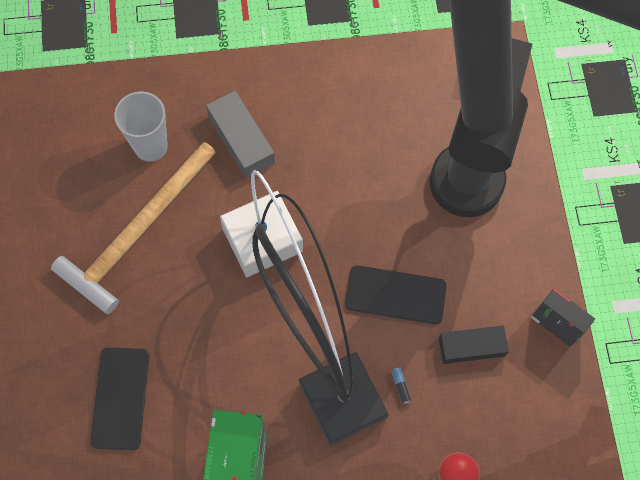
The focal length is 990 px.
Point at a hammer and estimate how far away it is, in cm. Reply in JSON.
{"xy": [129, 235], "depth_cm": 147.6}
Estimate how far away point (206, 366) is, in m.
1.436
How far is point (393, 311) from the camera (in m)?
1.460
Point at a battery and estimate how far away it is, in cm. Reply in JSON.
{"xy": [401, 385], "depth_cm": 141.7}
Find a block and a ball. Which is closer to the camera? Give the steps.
Block: pixel (240, 134), depth: about 151.7 cm
Ball: pixel (458, 468), depth: about 133.7 cm
Compare the depths: 133.7 < 151.7
Answer: ball
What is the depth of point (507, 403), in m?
1.425
